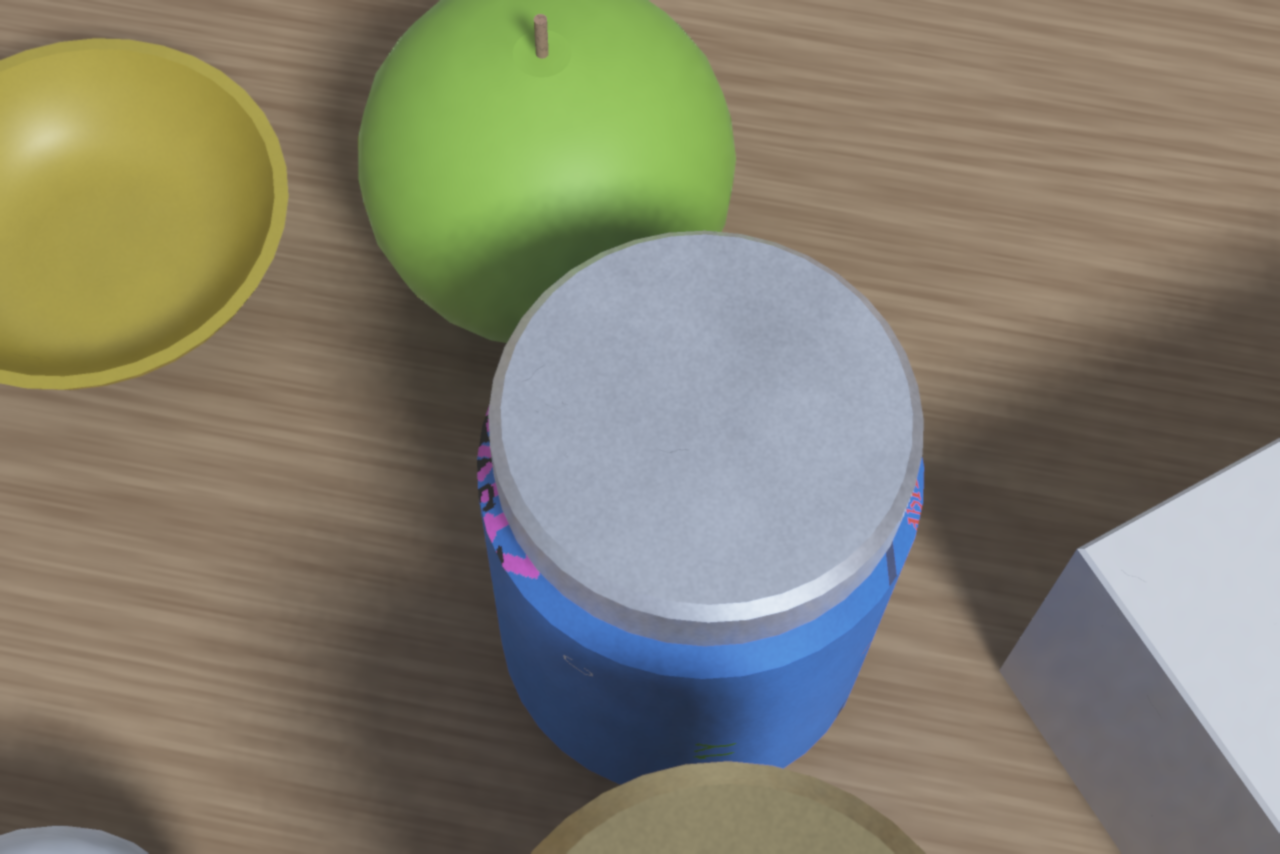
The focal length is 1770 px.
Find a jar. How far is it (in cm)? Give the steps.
Position in the image: (696, 500)
Edges: (483, 525), (923, 479)
Size in the image = sqrt((923 - 483)^2 + (525 - 479)^2) = 442 px
Actual size: about 7.1 cm
Distance = focal length * actual size / size in the image = 1770 * 7.1 / 442 = 28.4 cm
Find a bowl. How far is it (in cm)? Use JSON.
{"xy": [126, 209], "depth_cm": 40.3}
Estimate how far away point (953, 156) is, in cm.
41.8
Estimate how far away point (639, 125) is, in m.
0.339
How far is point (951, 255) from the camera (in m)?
0.406
